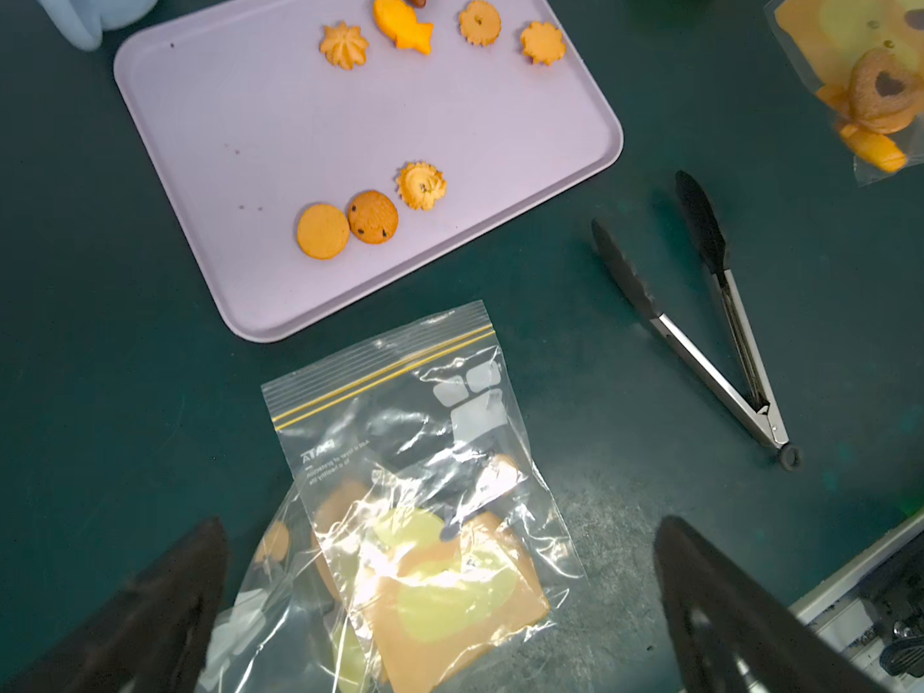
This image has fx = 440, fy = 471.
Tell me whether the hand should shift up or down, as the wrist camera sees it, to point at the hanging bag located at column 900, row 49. up
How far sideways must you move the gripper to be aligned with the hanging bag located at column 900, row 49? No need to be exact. 29 cm right
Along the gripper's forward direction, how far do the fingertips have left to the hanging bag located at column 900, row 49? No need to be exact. about 25 cm
